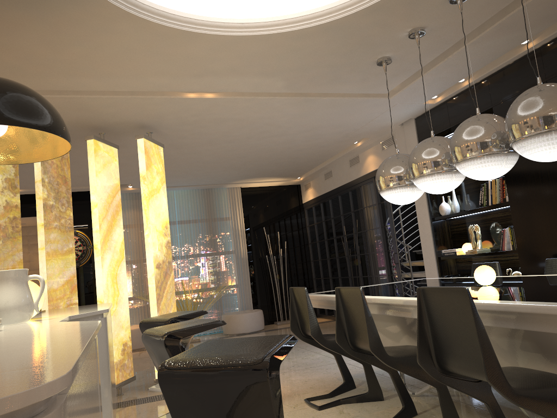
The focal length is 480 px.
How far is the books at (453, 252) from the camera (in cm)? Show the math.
Edge pixels: (442, 254), (464, 252)
Real size ≈ 25.5 cm
Size in the image = sqrt((464 - 442)^2 + (254 - 252)^2) = 22 px
Distance = focal length * real size / size in the image = 480 * 25.5 / 22 = 556.4 cm
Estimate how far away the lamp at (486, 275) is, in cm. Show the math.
Edge pixels: (473, 275), (496, 275)
Real size ≈ 13.9 cm
Size in the image = 496 - 473 = 23 px
Distance = focal length * real size / size in the image = 480 * 13.9 / 23 = 290.1 cm
